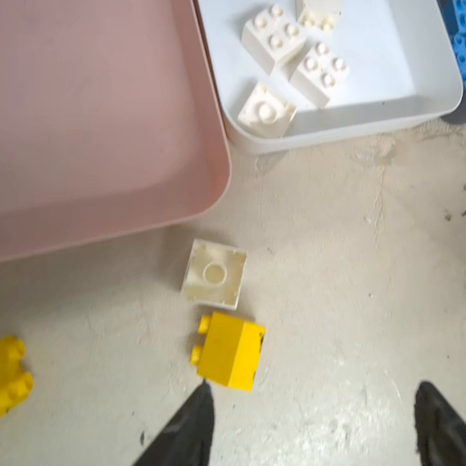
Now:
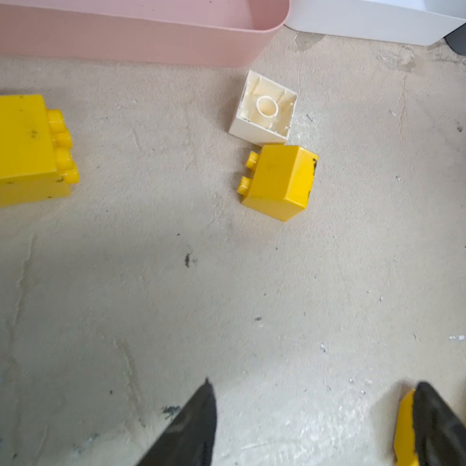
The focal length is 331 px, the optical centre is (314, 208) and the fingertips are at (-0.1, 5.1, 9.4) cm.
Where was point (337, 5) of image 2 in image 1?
[291, 140]
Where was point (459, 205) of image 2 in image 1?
[443, 309]
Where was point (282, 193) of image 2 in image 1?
[226, 377]
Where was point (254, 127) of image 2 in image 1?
[202, 296]
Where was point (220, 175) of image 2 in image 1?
[174, 341]
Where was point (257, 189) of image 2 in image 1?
[205, 365]
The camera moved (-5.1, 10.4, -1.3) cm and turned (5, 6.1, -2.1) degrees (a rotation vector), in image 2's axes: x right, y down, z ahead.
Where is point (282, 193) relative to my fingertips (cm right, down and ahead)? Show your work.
Same point in image 1: (226, 377)
Lens distortion: small
Without the rotation = (226, 377) rotated by (-5, -6.1, 2.1) degrees = (174, 418)
Parallax in y = 418 - 193 = 225 px
Pixels from centre = 418 - 208 = 210 px
Depth = (focal length * move down - pixels from centre * move ahead) / parallax = (331 * 10.4 - 210 * (-1.3)) / 225 = (3442.4 - (-273)) / 225 = 3715.4 / 225 = 16.5 cm
Right of the camera = (x - centre x) * depth / focal length = (282 - 314) * 16.5 / 331 = -1.6 cm
Down from the camera = (y - centre y) * depth / focal length = (193 - 208) * 16.5 / 331 = -0.7 cm
Offset = (right, down, depth) - fingertips = (-1.6, -0.7, 16.5) - (-0.1, 5.1, 9.4) = (-1.5, -5.8, 7.1) cm
Would the fingertips close on that exact spot? no
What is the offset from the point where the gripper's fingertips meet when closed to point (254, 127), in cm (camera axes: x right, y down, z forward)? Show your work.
Same point in image 1: (202, 296)
Lens distortion: small
Without the rotation = (202, 296) rotated by (-5, -6.1, 2.1) degrees = (153, 327)
Parallax in y = 327 - 127 = 200 px
Pixels from centre = 327 - 208 = 119 px
Depth = (focal length * move down - pixels from centre * move ahead) / parallax = (331 * 10.4 - 119 * (-1.3)) / 200 = (3442.4 - (-154.7)) / 200 = 3597.1 / 200 = 18.0 cm
Right of the camera ≈ -3.3 cm
Down from the camera ≈ -4.1 cm
Offset = (right, down, depth) - fingertips = (-3.3, -4.1, 18.0) - (-0.1, 5.1, 9.4) = (-3.2, -9.2, 8.6) cm
Would the fingertips close on that exact spot? no
